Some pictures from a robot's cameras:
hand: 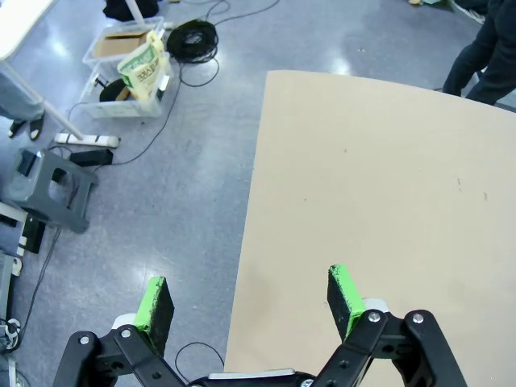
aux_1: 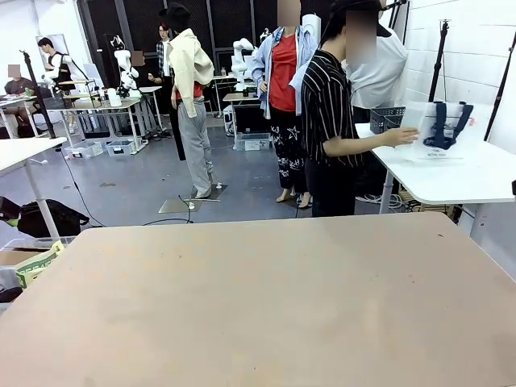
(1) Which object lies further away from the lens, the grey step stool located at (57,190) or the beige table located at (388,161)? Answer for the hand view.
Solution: From the camera's viewpoint, the farther of the grey step stool located at (57,190) and the beige table located at (388,161) is the grey step stool.
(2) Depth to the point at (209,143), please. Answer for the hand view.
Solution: The depth of the point at (209,143) is 1.50 metres.
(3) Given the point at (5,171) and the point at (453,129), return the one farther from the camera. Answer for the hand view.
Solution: Looking at the point at (5,171) and the point at (453,129), the one further back is the point at (5,171).
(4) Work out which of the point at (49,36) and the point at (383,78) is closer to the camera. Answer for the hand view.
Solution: Of the point at (49,36) and the point at (383,78), the lower depth value goes to the point at (383,78).
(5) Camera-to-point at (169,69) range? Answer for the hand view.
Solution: The photo places the point at (169,69) at a depth of 1.64 metres.
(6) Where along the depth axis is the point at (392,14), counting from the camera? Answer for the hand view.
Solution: The estimated depth of the point at (392,14) from the camera is 1.72 metres.
